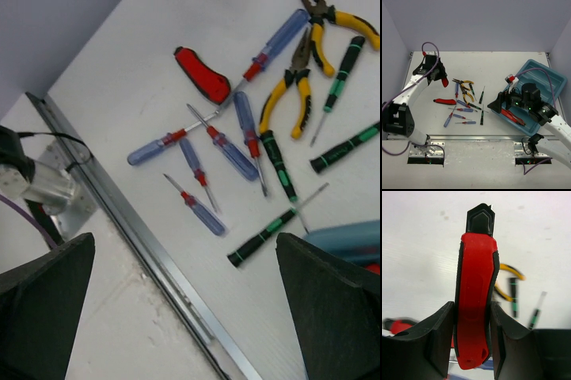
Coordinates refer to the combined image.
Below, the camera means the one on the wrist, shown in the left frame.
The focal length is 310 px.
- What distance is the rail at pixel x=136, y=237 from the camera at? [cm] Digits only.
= 46.2
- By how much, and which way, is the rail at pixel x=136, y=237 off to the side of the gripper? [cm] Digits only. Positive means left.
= 7.3
